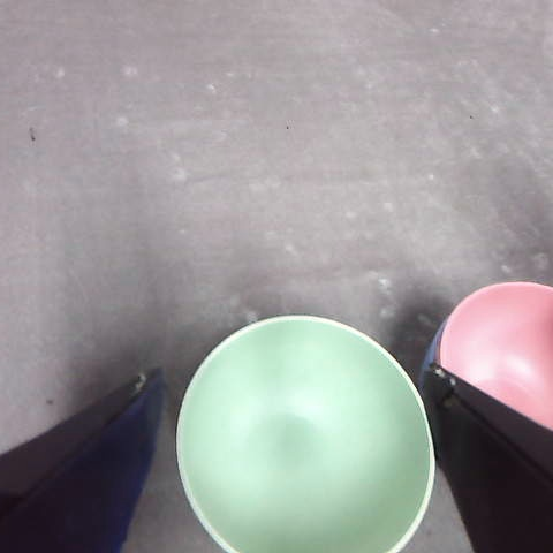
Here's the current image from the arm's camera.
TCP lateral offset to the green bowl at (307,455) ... 0.008m to the right.
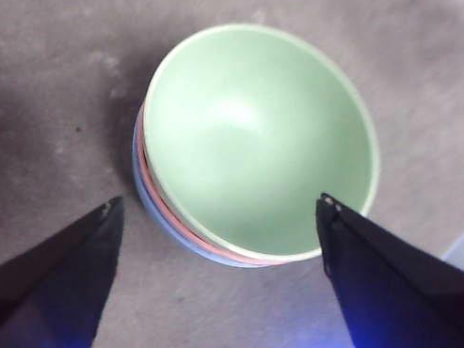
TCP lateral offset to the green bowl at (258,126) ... 0.031m to the right.
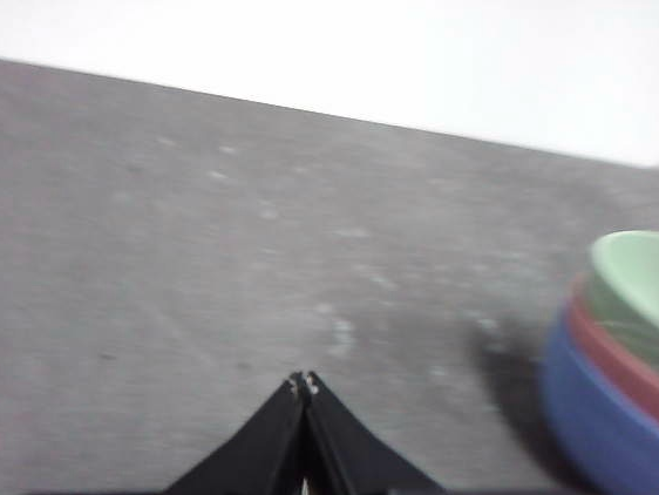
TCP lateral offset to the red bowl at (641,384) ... 0.148m to the right.
